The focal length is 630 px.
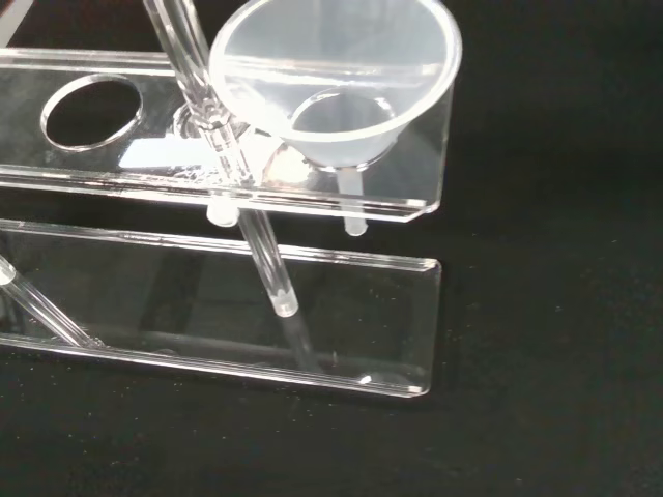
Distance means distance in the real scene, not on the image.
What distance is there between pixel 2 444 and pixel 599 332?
1.243 ft

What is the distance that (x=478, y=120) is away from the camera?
19.80 inches

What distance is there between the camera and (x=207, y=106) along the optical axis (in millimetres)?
268

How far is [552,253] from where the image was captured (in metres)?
0.43

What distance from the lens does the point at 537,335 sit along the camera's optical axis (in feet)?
1.32

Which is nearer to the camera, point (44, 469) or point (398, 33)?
point (398, 33)

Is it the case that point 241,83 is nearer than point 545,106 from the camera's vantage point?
Yes

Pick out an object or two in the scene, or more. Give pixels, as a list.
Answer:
- clear plastic funnel (337, 83)
- transparent funnel stand (207, 310)

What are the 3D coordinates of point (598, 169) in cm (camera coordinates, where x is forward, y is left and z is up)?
(46.6, -19.3, 5.9)

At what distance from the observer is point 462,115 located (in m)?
0.51

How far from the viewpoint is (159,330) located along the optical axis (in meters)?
0.43

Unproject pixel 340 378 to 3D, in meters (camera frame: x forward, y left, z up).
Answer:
(0.397, -0.004, -0.081)

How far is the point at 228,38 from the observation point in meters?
0.25

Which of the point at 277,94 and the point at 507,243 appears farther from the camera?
the point at 507,243

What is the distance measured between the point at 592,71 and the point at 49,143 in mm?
422

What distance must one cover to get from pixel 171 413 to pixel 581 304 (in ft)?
0.88

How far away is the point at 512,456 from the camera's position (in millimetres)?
364

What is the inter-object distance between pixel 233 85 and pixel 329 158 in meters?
0.05
